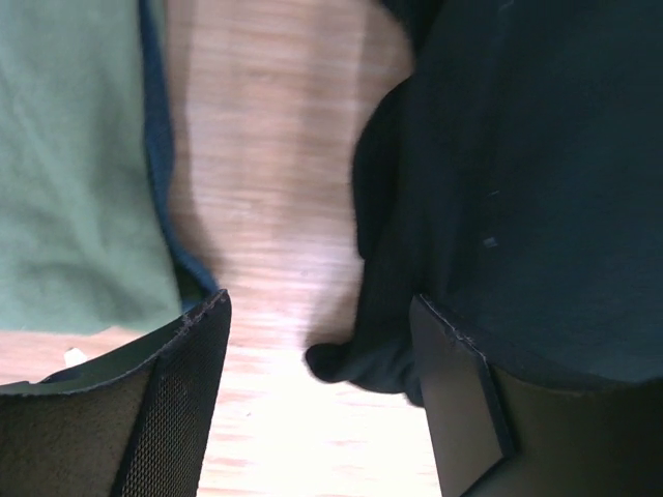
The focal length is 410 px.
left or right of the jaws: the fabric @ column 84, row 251 Left
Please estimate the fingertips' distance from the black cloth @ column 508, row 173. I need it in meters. 0.080 m
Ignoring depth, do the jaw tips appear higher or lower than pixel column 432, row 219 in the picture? Lower
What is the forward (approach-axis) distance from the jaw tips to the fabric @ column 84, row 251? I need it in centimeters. 1.2 cm
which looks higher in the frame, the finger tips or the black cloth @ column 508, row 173 The black cloth @ column 508, row 173
